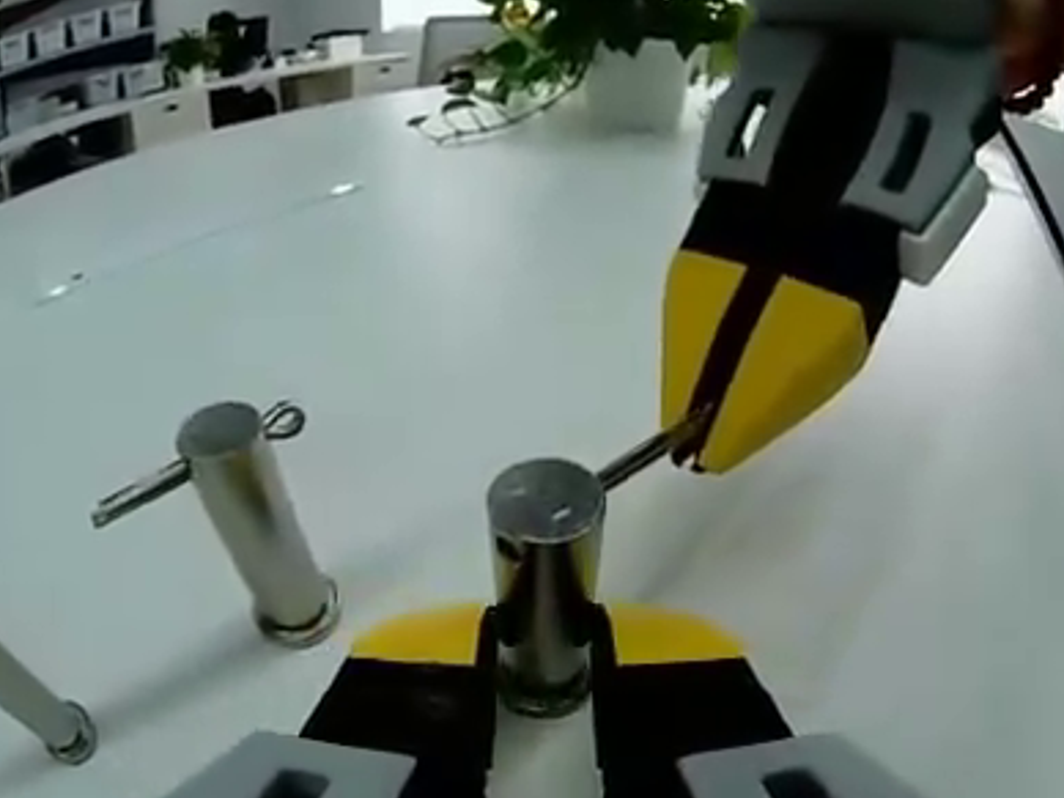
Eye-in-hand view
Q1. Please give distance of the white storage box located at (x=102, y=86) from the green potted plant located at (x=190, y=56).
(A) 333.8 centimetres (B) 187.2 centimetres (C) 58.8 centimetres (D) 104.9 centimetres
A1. (B)

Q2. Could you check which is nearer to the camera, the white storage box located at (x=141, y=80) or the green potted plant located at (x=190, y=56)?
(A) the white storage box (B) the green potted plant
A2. (B)

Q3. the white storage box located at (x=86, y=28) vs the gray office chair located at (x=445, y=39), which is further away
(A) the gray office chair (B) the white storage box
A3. (B)

